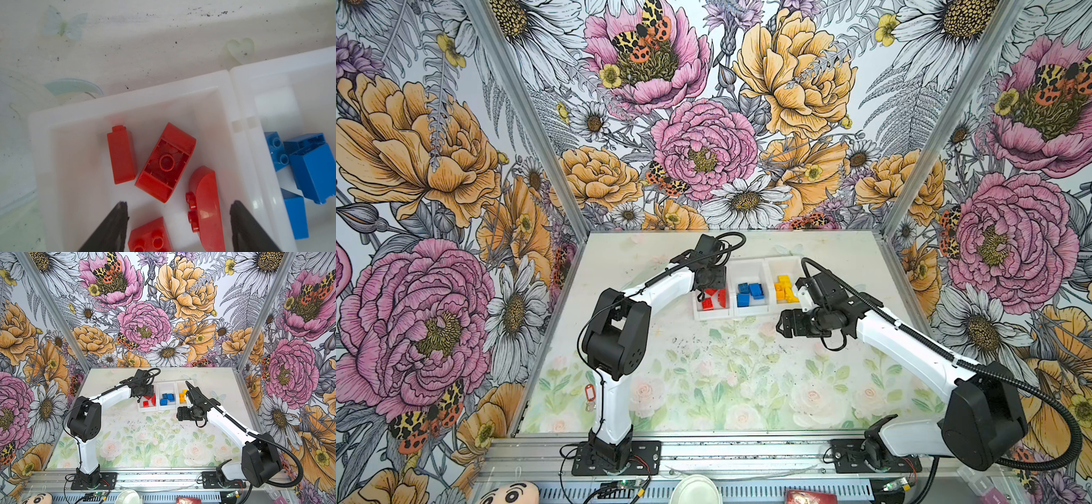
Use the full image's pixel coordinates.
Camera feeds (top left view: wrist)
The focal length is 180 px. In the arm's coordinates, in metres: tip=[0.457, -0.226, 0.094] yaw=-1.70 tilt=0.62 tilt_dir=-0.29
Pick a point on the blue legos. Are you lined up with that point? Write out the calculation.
Blue legos: at (315, 168)
Going straight down, the gripper lands at: (173, 186)
Gap right in the picture: about 0.122 m
Gap up in the picture: about 0.014 m
Picture right, in the arm's axes = (cos(yaw), sin(yaw)) = (cos(-1.70), sin(-1.70)) = (-0.129, -0.992)
Picture up, in the arm's axes = (-sin(yaw), cos(yaw)) = (0.992, -0.129)
Move = gap right * picture right + gap up * picture up = 0.122 * (-0.129, -0.992) + 0.014 * (0.992, -0.129) = (-0.002, -0.123) m
Target = tip + move = (0.457, -0.226) + (-0.002, -0.123) = (0.455, -0.349) m
Length of the move = sqrt((-0.002)^2 + (-0.123)^2) = 0.123 m
Lined up (within 0.02 m)? 0.123 >= 0.02, so no
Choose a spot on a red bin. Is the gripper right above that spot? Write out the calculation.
Red bin: at (130, 97)
Going straight down, the gripper lands at: (173, 186)
Gap right in the picture: about -0.030 m
Gap up in the picture: about 0.061 m
Picture right, in the arm's axes = (cos(yaw), sin(yaw)) = (cos(-1.70), sin(-1.70)) = (-0.129, -0.992)
Picture up, in the arm's axes = (-sin(yaw), cos(yaw)) = (0.992, -0.129)
Move = gap right * picture right + gap up * picture up = -0.030 * (-0.129, -0.992) + 0.061 * (0.992, -0.129) = (0.064, 0.022) m
Target = tip + move = (0.457, -0.226) + (0.064, 0.022) = (0.521, -0.204) m
Length of the move = sqrt(0.064^2 + 0.022^2) = 0.068 m
Lined up (within 0.02 m)? 0.068 >= 0.02, so no
